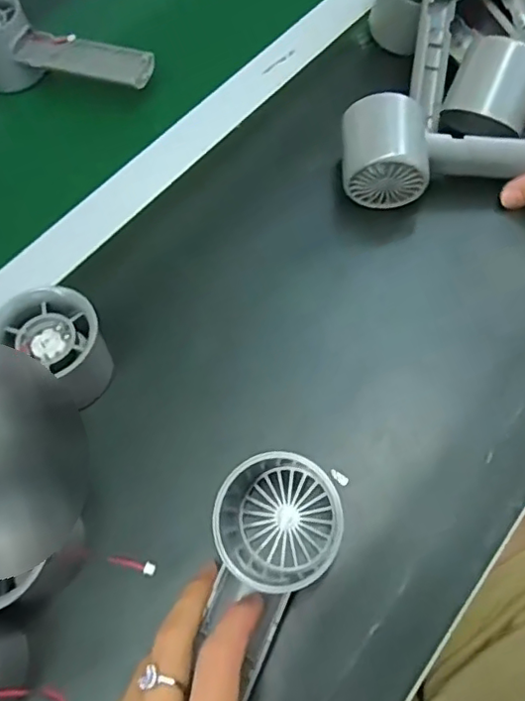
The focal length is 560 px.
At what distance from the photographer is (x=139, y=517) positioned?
0.35m

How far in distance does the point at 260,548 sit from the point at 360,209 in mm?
223

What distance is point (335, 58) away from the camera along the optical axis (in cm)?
43.1

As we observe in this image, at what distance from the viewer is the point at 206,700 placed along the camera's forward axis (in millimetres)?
227

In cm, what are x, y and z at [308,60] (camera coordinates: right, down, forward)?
(3.7, -23.4, 43.2)

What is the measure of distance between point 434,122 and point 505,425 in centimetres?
21.5

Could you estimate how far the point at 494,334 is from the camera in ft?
1.10

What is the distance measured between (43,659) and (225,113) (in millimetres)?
367

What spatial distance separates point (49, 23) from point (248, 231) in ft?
2.15

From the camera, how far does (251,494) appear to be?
308 mm

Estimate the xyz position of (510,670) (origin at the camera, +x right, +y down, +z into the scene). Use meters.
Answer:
(0.175, 0.222, 0.411)

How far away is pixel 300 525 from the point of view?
11.92 inches

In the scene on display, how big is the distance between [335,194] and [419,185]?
0.200ft

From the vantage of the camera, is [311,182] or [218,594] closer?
[218,594]

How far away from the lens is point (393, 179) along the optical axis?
1.126 feet

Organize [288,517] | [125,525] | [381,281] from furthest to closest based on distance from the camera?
[381,281] → [125,525] → [288,517]

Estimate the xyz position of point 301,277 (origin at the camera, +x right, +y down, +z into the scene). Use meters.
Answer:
(0.028, -0.052, 0.389)

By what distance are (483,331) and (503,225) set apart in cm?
7.8

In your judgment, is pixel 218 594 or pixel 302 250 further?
pixel 302 250

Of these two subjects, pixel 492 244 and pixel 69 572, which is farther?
pixel 492 244

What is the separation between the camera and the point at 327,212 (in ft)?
1.26

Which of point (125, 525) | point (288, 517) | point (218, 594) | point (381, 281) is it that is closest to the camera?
point (218, 594)

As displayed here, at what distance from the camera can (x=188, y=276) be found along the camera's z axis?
384 millimetres
